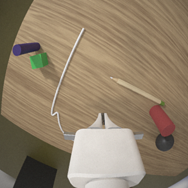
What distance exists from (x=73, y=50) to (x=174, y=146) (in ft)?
1.46

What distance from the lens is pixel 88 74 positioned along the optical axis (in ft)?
0.71

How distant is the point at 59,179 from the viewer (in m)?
1.96

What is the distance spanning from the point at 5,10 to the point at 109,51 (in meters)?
1.25

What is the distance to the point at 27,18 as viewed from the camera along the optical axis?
167 mm

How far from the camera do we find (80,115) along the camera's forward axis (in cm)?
25.9

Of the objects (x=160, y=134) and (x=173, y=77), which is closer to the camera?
(x=173, y=77)

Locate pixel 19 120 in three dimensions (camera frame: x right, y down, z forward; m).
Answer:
(-0.217, 0.076, 0.279)

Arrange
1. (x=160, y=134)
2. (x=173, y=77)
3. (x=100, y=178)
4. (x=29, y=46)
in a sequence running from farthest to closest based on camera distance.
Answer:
(x=160, y=134) → (x=173, y=77) → (x=29, y=46) → (x=100, y=178)

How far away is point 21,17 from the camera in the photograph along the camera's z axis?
2.362ft

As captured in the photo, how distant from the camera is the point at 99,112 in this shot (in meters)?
0.25

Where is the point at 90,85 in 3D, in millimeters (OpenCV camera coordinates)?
(-7, -18, 226)

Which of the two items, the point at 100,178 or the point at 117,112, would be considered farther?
the point at 117,112

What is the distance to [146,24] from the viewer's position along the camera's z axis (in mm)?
169

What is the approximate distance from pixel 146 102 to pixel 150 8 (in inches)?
7.94

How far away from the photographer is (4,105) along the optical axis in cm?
25.9

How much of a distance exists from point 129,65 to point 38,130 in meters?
0.29
